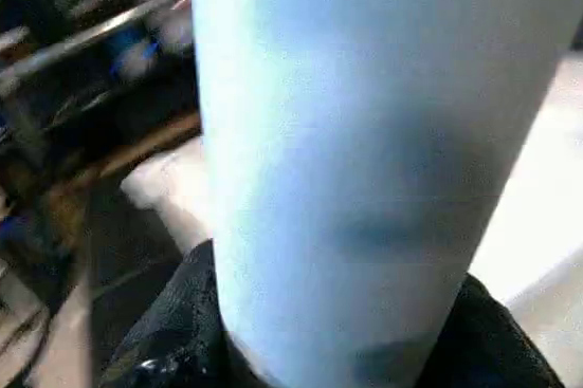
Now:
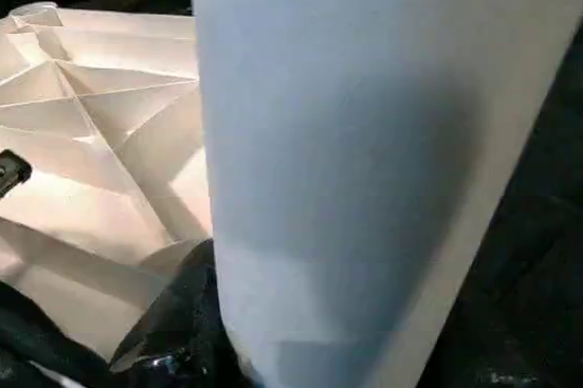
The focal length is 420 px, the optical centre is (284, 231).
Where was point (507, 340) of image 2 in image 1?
on the gripper
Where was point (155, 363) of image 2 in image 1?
on the gripper
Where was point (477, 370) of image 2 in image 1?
on the gripper
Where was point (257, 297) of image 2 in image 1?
moved
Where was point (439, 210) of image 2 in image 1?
moved
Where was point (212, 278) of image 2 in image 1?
on the gripper
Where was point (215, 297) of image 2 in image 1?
on the gripper
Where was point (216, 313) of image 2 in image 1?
on the gripper
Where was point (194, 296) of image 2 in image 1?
on the gripper
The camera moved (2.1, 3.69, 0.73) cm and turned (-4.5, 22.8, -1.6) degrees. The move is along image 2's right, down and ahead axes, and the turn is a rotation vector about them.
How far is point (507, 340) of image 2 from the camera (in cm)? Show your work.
In image 1: it moves with the camera, so can't triangulate
Depth ~ 6.5 cm
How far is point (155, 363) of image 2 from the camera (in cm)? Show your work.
In image 1: it moves with the camera, so can't triangulate
Depth ~ 6.0 cm
